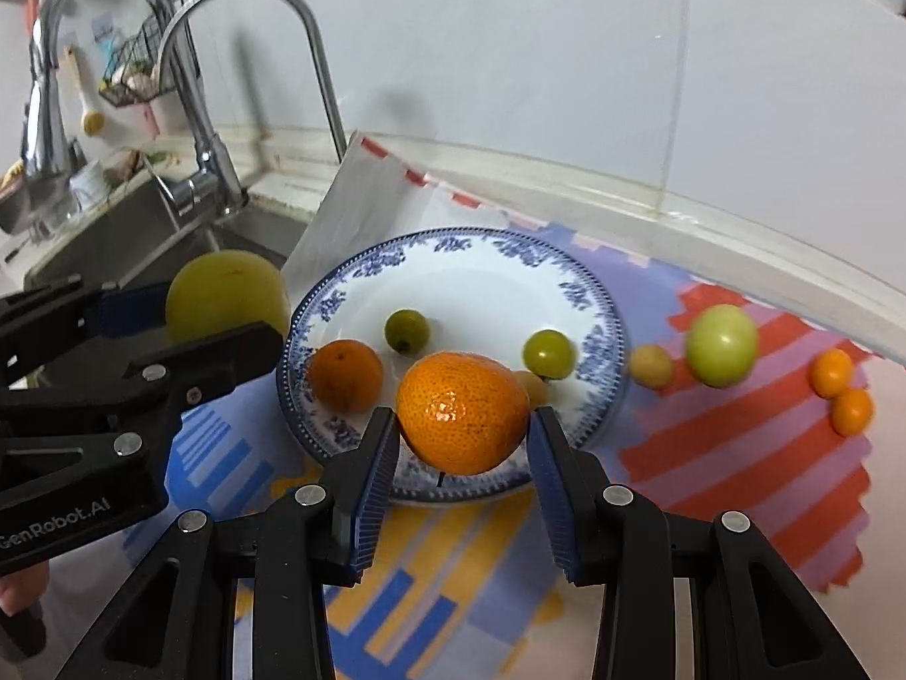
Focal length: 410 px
the depth move for the blue-patterned white plate located at [488, 289] to reach the orange located at [462, 409], relative to the camera, is closer
In the frame, the green apple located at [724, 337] relative to the orange located at [462, 409] is on the right.
the depth move for the orange located at [462, 409] to reach the green apple, relative to the camera, is farther
the orange located at [462, 409] is the destination; in depth from the camera, the green fruit located at [547, 352] goes closer
For the green apple to get to the blue-patterned white plate located at [488, 289], it must be dragged across the image to the left.
The horizontal direction the green fruit located at [547, 352] must move in the image to reach the green apple is right.
